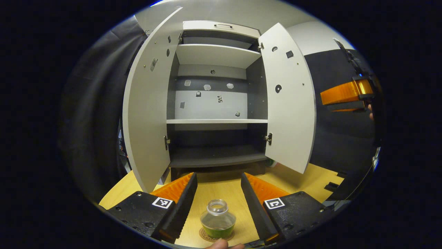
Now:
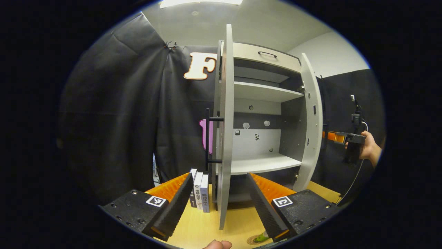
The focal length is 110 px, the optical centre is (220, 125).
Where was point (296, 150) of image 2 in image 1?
[262, 108]
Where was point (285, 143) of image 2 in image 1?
[251, 105]
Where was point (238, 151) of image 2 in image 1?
[199, 113]
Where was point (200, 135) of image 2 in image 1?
hidden
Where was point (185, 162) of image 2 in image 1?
hidden
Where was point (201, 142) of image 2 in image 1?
hidden
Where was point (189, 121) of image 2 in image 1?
hidden
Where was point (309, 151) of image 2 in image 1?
[275, 102]
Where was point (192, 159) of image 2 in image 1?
hidden
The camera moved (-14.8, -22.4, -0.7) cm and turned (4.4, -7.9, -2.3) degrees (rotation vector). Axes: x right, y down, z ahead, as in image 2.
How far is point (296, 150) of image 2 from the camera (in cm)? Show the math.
In image 1: (262, 108)
Lens distortion: too large to triangulate
Depth ≈ 53.1 cm
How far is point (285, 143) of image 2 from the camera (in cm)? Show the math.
In image 1: (251, 105)
Lens distortion: too large to triangulate
Depth ≈ 66.3 cm
